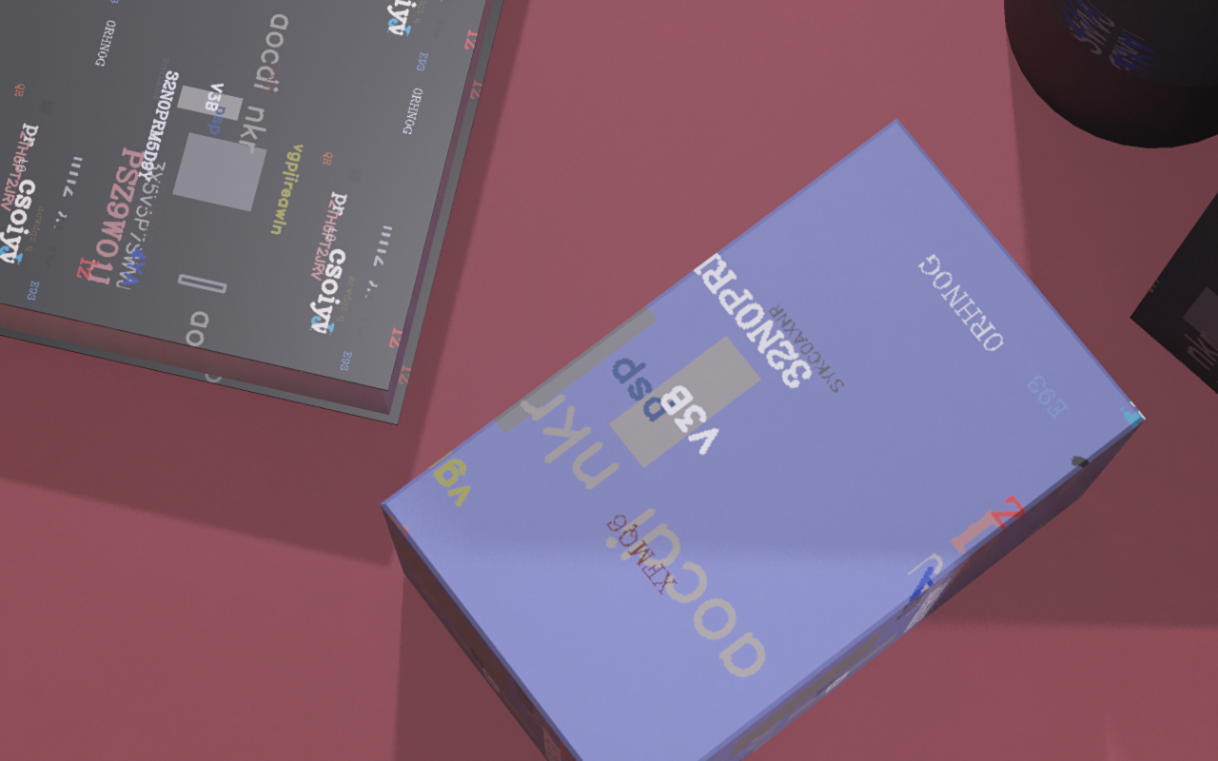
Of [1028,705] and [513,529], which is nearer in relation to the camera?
[513,529]

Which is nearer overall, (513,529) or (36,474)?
(513,529)

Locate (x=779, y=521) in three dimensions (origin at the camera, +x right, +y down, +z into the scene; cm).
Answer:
(3.0, 2.5, 53.5)

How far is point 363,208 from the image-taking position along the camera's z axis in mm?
591

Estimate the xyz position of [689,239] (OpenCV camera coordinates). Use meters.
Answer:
(0.016, -0.029, 0.623)

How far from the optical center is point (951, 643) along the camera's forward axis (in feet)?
1.985

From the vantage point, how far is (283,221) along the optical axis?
1.938 ft

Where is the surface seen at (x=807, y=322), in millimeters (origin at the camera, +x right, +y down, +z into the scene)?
(35, -10, 543)

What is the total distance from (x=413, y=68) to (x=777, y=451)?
0.381 feet

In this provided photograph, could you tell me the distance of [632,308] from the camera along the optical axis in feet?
2.034

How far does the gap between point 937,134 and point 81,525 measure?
19.0cm

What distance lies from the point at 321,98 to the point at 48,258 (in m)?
0.061

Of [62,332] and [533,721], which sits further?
[62,332]

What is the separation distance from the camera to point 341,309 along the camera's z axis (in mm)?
587

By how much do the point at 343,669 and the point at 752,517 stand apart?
10.8cm

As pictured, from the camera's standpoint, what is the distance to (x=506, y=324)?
0.619 metres

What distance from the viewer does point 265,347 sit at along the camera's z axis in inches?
23.03

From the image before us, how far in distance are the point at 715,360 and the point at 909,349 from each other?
0.034m

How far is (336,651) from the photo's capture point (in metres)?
0.604

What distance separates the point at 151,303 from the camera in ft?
1.925

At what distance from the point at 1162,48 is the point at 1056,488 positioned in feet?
0.299
